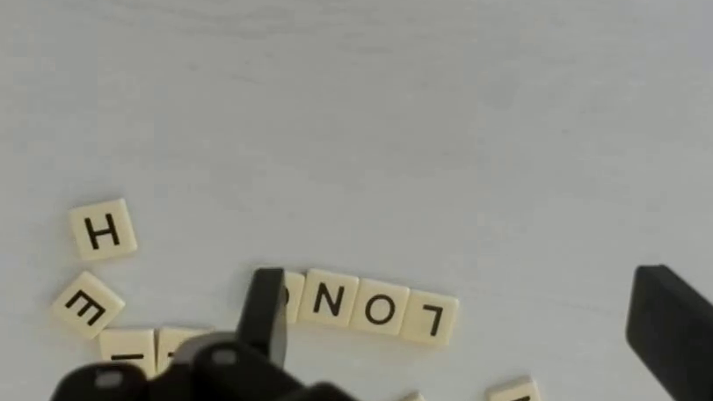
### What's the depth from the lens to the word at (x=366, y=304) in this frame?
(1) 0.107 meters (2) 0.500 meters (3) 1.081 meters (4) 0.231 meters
4

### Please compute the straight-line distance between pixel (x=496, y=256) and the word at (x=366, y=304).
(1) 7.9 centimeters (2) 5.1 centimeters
2

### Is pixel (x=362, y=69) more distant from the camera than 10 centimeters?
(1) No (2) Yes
2

